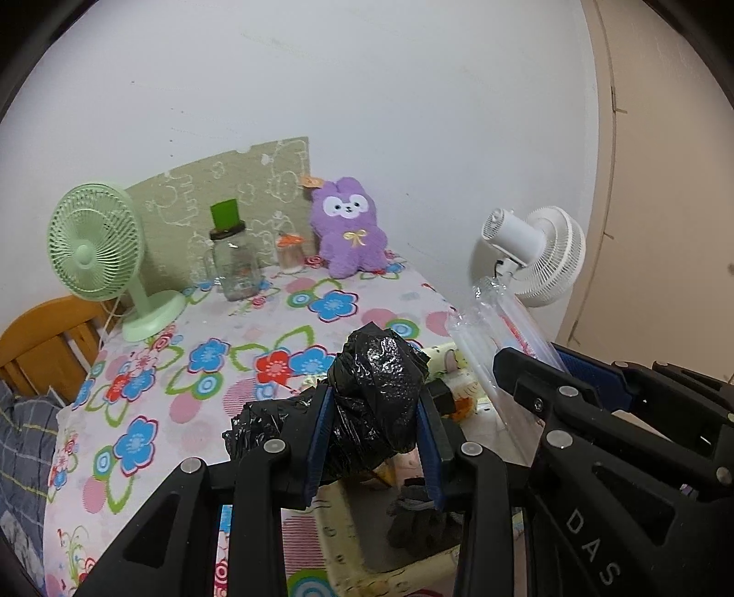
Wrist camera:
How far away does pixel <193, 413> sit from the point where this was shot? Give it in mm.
292 mm
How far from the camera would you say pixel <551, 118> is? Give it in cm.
60.2 cm
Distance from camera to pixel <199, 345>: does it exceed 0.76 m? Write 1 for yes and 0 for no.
0
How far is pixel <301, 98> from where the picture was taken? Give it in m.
0.445 m
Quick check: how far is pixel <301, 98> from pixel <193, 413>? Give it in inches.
24.0 in
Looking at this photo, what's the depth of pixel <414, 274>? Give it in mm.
541 mm
